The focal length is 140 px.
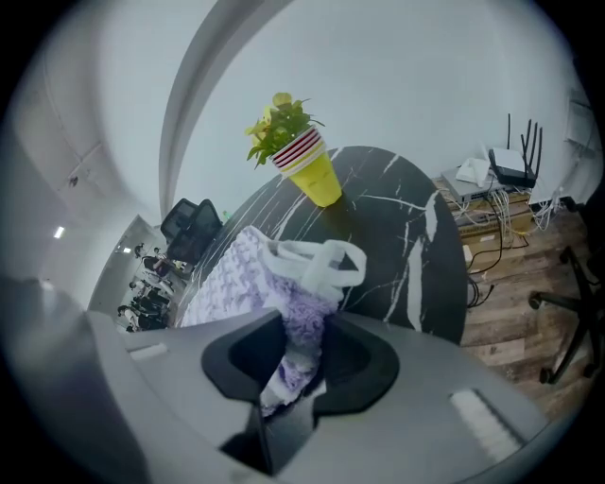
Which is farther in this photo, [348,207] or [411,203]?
[348,207]

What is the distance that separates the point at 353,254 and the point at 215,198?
156.5cm

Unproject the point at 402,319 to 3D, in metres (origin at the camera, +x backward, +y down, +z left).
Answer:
(-0.096, 0.069, -0.081)

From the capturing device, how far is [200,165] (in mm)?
987

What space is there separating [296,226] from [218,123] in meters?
0.967

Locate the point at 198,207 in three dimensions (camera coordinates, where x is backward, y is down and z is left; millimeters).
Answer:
(-804, -200, 709)

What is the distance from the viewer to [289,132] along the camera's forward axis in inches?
6.38

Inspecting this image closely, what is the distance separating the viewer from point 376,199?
0.615 ft

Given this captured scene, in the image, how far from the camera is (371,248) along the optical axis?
15.2 centimetres

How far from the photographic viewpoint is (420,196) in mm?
153

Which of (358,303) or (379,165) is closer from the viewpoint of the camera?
(358,303)

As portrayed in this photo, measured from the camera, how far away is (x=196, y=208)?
789 mm

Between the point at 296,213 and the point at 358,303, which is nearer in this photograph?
the point at 358,303

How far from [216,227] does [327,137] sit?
0.998 m

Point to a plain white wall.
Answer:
[398, 66]

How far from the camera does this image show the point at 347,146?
339mm

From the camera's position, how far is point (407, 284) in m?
0.112

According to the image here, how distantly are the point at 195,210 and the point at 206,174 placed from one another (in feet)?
1.624
